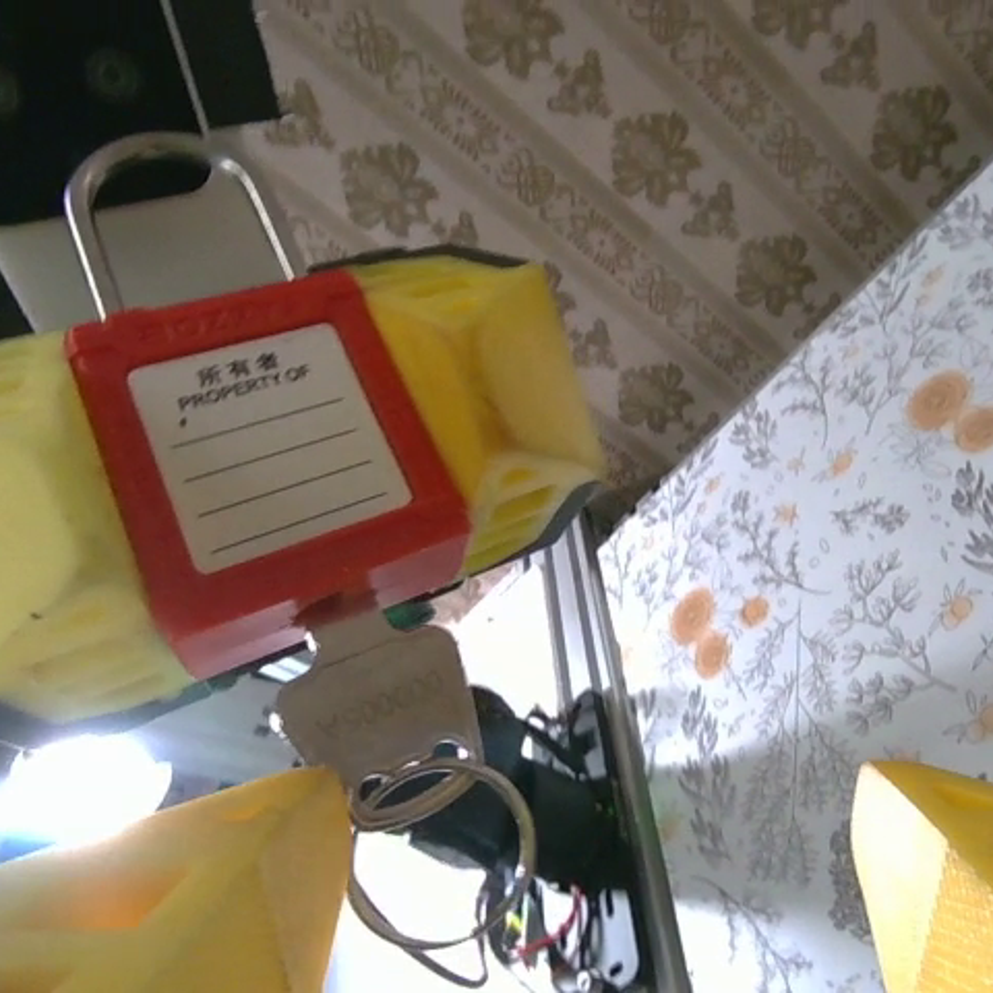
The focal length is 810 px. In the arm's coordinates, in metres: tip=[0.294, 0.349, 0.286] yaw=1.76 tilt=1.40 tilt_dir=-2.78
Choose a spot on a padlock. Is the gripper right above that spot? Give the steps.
Padlock: at (257, 443)
Spot straight below the gripper: right of the image
Offset right in the image ~ -0.006 m
Offset up in the image ~ 0.030 m
Image right, in the arm's axes = (cos(yaw), sin(yaw)) = (cos(1.76), sin(1.76)) = (-0.188, 0.982)
Image up, in the arm's axes = (-sin(yaw), cos(yaw)) = (-0.982, -0.188)
Move = offset right * image right + offset up * image up = -0.006 * (-0.188, 0.982) + 0.030 * (-0.982, -0.188) = (-0.028, -0.012) m
New position = tip + move = (0.294, 0.349) + (-0.028, -0.012) = (0.266, 0.337) m
Length of the move = sqrt((-0.028)**2 + (-0.012)**2) = 0.030 m
Lined up (within 0.02 m)? 0.030 >= 0.02, so no
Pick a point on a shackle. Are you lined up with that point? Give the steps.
Shackle: at (154, 145)
Spot straight below the gripper: right of the image
Offset right in the image ~ -0.019 m
Offset up in the image ~ 0.098 m
Image right, in the arm's axes = (cos(yaw), sin(yaw)) = (cos(1.76), sin(1.76)) = (-0.188, 0.982)
Image up, in the arm's axes = (-sin(yaw), cos(yaw)) = (-0.982, -0.188)
Move = offset right * image right + offset up * image up = -0.019 * (-0.188, 0.982) + 0.098 * (-0.982, -0.188) = (-0.093, -0.037) m
New position = tip + move = (0.294, 0.349) + (-0.093, -0.037) = (0.201, 0.312) m
Length of the move = sqrt((-0.093)**2 + (-0.037)**2) = 0.100 m
Lined up (within 0.02 m)? 0.100 >= 0.02, so no
